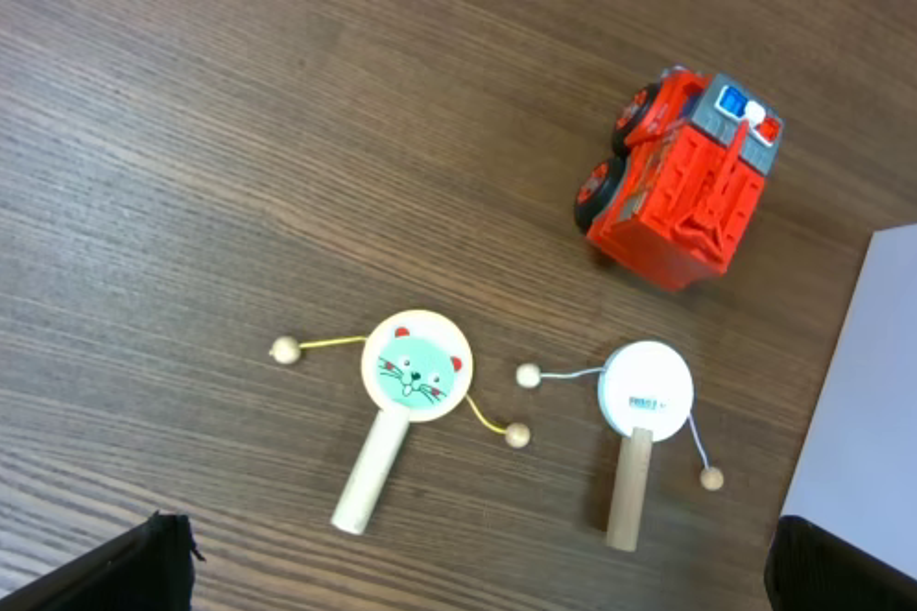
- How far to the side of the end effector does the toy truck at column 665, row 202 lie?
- Right: 7.1 cm
